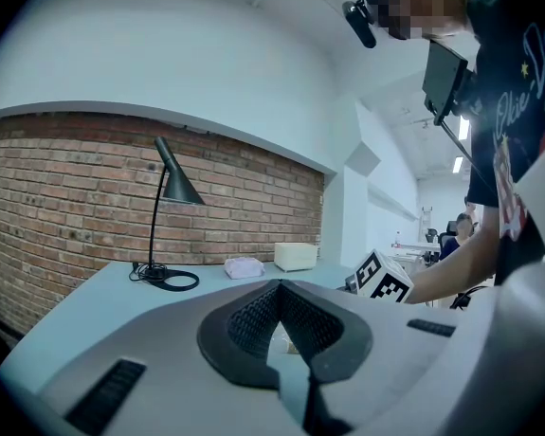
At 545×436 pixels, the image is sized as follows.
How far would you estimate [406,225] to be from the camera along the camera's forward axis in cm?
285.9

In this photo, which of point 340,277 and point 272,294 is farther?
point 340,277

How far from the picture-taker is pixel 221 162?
687mm

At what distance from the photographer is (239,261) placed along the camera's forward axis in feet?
1.89

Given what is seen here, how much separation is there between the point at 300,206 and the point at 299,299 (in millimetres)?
915

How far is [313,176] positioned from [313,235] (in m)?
0.45

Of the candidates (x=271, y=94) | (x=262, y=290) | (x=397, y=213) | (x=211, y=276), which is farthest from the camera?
(x=397, y=213)

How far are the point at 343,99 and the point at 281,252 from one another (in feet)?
4.30

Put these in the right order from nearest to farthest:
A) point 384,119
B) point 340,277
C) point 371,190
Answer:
1. point 340,277
2. point 371,190
3. point 384,119

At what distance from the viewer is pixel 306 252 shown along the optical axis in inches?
27.54

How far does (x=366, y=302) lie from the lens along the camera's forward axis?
62 mm

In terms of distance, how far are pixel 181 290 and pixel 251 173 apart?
0.64m

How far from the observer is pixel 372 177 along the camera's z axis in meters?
1.34

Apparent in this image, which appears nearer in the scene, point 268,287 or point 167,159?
point 268,287

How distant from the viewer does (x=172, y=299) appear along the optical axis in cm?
32.8

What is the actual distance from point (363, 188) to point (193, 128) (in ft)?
4.22

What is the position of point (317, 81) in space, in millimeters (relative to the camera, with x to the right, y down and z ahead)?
(370, -1169, 885)

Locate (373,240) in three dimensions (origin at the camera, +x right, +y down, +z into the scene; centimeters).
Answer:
(134.4, 31.3, 164.9)

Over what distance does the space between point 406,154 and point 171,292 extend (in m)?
4.84

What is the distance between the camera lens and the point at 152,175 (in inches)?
20.62

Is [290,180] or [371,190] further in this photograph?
[371,190]

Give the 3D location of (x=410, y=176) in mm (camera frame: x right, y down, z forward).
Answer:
(3797, -1092, 2862)

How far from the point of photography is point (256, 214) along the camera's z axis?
799 millimetres
